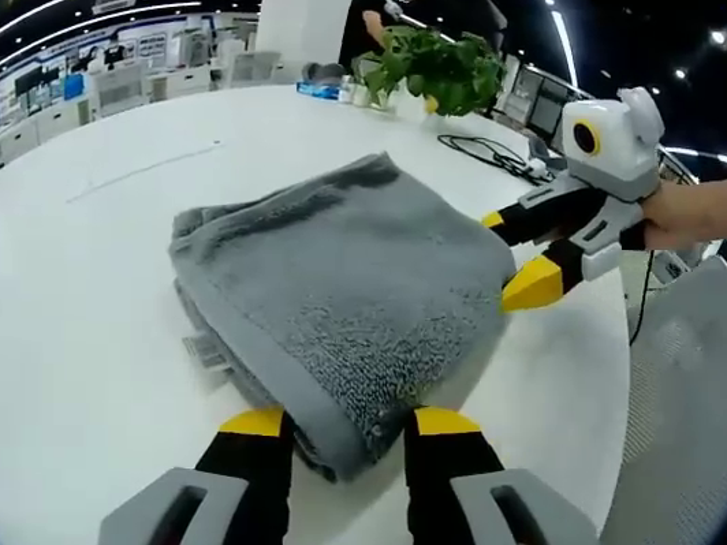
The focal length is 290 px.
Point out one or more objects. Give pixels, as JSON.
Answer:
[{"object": "white table", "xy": [56, 339]}]

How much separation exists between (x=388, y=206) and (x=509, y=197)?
0.338 m

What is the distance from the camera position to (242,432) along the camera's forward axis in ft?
0.262

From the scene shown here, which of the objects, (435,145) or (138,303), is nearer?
(138,303)

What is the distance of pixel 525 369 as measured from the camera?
0.174 m

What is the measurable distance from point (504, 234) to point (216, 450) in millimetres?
232

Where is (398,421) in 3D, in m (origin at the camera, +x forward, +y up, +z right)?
(0.102, -0.058, 0.014)

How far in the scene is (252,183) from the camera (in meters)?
0.284

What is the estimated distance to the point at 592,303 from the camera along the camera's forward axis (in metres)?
0.258

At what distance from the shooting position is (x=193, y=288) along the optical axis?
12.6 centimetres

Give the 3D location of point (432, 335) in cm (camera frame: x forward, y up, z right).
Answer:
(12.8, -2.9, 3.2)

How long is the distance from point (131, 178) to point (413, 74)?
0.610 meters

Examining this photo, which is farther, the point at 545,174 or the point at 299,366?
the point at 545,174

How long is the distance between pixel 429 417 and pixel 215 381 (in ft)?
0.348

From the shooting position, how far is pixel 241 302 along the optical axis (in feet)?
0.399

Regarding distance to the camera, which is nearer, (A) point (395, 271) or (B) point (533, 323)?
(A) point (395, 271)

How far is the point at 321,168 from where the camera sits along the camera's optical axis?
0.342 m

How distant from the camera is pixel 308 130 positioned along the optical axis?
0.465m
